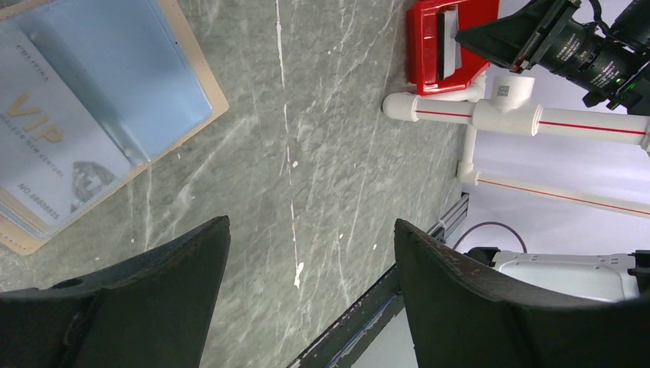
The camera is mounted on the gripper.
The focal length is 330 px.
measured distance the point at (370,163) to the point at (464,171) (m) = 0.402
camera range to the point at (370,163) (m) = 0.460
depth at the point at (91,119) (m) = 0.187
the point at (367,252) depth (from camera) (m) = 0.510
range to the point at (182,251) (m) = 0.100
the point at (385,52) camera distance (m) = 0.428
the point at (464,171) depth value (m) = 0.767
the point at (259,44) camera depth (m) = 0.276
